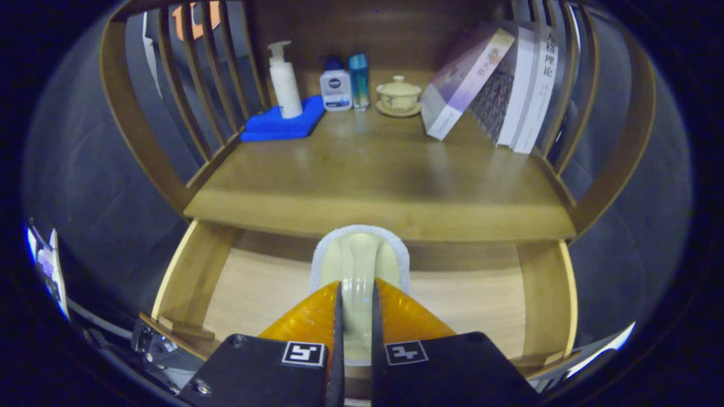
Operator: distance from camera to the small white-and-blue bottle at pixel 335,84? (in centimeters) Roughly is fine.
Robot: 38cm
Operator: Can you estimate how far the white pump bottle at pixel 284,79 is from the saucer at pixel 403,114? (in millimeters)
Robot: 233mm
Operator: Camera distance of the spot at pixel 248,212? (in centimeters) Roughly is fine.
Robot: 25cm
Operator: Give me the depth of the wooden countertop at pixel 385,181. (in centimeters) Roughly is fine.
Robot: 27cm
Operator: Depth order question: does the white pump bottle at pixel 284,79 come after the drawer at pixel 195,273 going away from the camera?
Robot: yes
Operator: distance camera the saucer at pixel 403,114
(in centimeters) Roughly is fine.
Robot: 38cm
